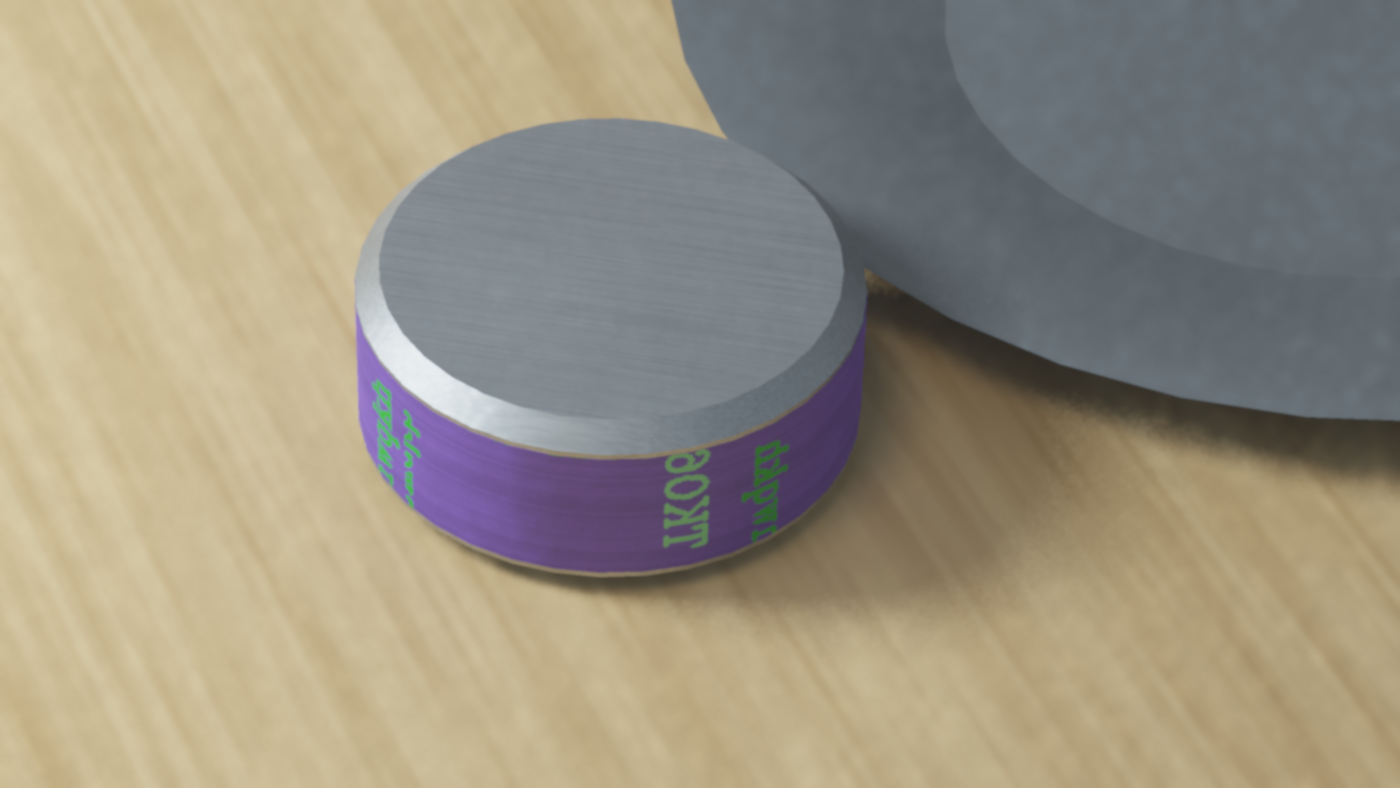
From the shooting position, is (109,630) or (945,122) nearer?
(109,630)

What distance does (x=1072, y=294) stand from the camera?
0.881 metres

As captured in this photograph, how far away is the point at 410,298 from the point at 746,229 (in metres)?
0.058

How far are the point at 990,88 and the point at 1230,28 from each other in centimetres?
4.9

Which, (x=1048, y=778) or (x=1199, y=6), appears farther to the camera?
(x=1199, y=6)

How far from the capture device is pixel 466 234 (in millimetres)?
855

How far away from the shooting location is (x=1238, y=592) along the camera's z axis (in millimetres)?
845

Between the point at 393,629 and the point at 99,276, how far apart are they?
0.103 meters

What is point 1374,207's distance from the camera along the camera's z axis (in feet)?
2.998

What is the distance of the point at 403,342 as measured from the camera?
835mm

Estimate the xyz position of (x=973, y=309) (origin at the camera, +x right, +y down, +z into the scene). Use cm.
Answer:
(4.6, -1.4, 87.2)

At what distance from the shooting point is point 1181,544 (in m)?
0.853

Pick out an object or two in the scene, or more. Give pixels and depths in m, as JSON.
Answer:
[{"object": "can", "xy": [609, 347], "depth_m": 0.834}]

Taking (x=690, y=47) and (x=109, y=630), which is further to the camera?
(x=690, y=47)

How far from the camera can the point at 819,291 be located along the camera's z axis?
0.846 m

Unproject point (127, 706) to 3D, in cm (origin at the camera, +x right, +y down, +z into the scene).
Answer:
(-9.1, 5.0, 82.0)

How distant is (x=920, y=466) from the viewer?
86.6cm

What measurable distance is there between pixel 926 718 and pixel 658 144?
116mm
